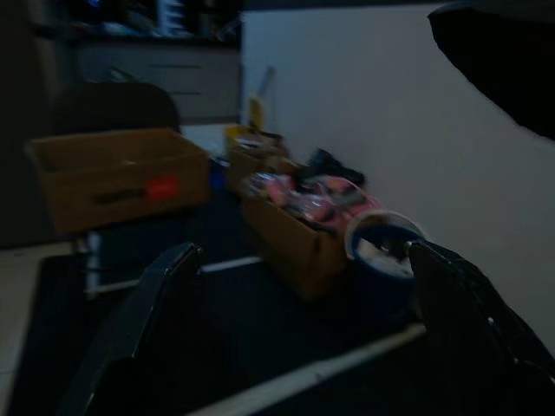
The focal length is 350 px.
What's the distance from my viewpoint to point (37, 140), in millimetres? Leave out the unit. 1018
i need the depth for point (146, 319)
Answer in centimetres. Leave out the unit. 7.2
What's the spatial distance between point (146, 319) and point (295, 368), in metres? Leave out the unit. 1.019
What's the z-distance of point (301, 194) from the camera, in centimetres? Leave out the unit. 132.0
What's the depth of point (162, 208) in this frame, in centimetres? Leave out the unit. 101.7
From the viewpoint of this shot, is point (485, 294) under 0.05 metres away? No
